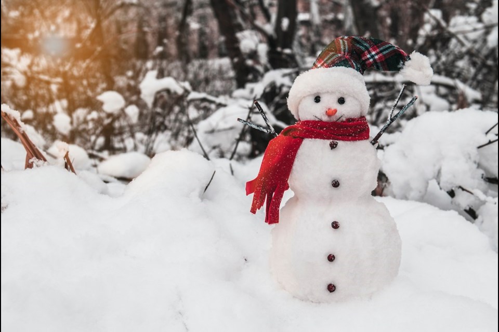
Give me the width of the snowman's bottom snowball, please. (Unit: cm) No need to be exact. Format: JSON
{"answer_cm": 17}
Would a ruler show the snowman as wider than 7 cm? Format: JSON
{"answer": true}
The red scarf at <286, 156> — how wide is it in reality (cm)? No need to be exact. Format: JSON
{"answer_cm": 4}
